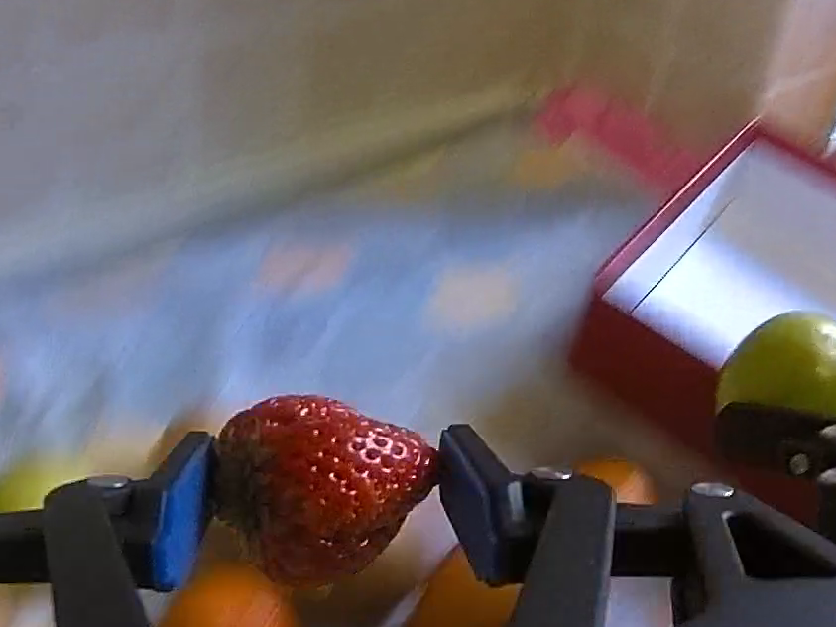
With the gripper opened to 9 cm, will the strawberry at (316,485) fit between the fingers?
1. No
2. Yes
2
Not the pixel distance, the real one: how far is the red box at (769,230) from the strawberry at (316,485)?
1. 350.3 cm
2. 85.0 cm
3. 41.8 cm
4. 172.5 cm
3
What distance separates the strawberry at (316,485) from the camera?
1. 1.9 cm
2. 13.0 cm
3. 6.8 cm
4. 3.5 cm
2
